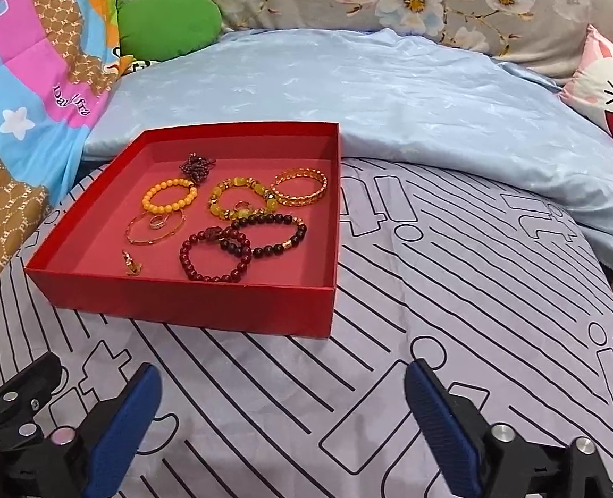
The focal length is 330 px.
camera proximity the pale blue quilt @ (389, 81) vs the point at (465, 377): The point at (465, 377).
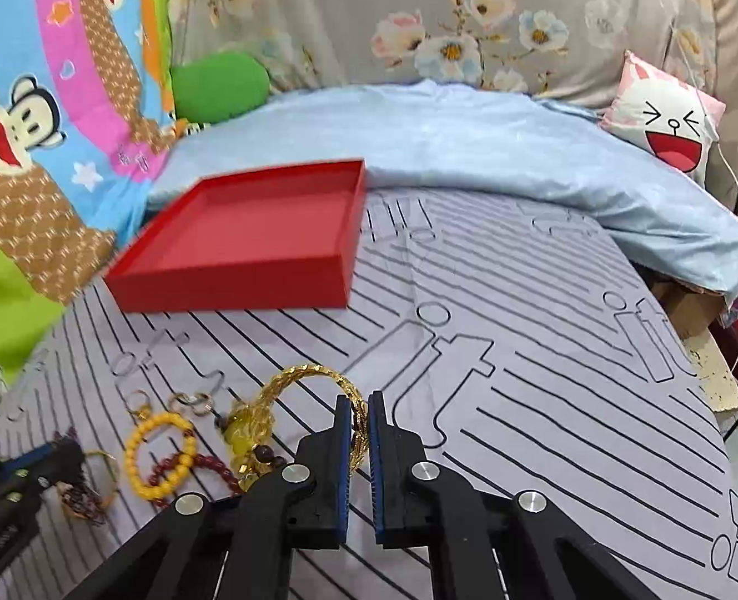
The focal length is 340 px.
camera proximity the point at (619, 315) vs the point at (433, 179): The point at (619, 315).
